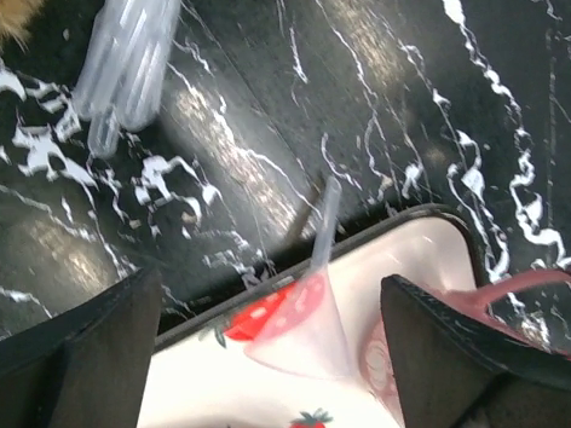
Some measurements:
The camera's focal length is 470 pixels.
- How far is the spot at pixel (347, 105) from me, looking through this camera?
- 0.262 m
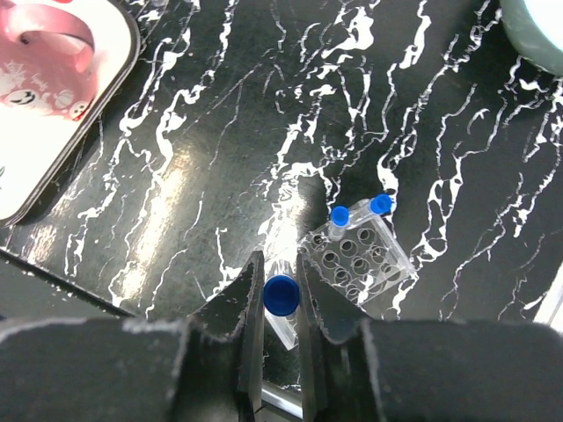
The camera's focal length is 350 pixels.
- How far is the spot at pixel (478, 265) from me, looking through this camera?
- 0.321 m
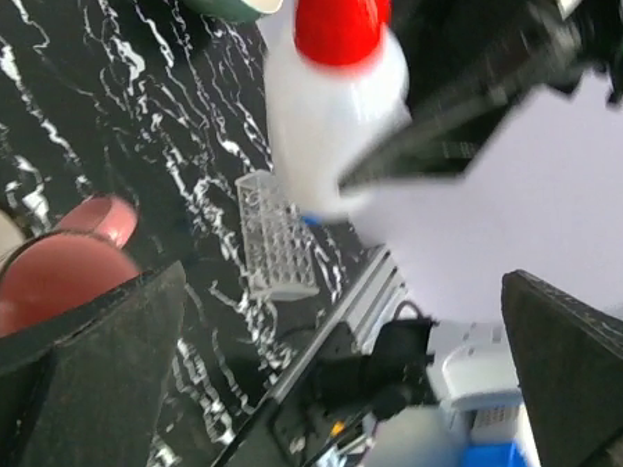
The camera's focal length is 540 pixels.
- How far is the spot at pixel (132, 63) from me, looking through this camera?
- 0.521 m
